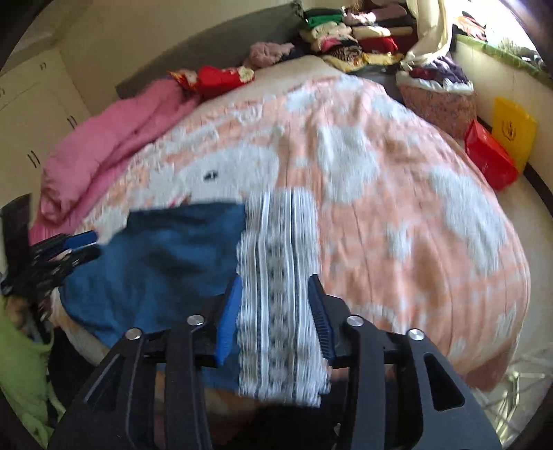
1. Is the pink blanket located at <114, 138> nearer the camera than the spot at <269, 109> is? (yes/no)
no
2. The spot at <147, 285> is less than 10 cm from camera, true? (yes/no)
no
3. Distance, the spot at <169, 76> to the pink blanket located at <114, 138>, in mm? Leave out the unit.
733
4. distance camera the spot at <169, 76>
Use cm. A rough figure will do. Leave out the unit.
97
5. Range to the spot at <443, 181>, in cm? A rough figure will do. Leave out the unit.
20
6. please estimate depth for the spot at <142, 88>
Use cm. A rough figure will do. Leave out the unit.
162
